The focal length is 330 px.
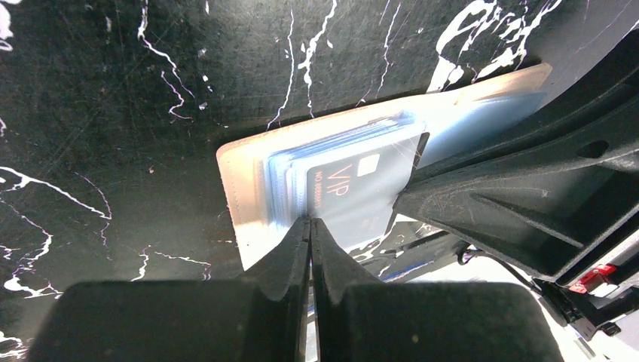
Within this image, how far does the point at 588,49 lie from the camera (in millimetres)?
162

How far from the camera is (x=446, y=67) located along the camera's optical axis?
0.416 ft

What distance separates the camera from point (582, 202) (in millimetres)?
142

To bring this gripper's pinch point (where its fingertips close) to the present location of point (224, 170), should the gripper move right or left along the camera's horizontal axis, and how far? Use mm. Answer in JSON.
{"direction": "left", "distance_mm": 29}

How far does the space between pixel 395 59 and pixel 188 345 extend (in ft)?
0.354

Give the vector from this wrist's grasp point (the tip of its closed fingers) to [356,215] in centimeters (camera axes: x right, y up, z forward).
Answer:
(2.3, 0.2, 1.2)

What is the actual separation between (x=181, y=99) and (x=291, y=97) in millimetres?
34

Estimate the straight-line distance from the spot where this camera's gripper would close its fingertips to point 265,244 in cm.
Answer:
3.1

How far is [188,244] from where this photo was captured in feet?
0.484

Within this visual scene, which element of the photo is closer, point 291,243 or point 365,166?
point 291,243

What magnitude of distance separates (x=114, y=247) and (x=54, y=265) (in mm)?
21

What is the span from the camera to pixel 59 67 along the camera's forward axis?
2.79 inches

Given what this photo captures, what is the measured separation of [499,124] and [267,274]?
147 millimetres

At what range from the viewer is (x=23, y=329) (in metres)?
0.146

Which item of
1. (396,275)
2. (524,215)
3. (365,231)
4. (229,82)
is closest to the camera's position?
(229,82)

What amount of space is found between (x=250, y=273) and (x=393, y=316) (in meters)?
0.057

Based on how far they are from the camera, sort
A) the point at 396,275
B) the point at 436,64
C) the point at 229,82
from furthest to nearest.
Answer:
1. the point at 396,275
2. the point at 436,64
3. the point at 229,82

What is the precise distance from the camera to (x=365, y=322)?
3.1cm

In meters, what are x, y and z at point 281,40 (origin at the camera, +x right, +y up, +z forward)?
(-0.009, 0.039, 0.088)

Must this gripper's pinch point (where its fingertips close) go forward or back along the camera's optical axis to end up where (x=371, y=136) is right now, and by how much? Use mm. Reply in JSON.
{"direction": "back", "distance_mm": 24}

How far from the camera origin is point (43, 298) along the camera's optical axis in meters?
0.134

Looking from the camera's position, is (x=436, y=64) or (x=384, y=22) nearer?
(x=384, y=22)

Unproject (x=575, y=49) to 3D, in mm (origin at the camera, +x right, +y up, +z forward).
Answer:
(127, 66, 156)

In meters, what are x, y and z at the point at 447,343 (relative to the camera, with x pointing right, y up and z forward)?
(0.012, -0.015, 0.030)

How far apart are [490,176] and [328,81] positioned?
0.275 ft

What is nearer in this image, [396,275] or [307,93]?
[307,93]

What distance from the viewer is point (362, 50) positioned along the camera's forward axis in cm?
10.3
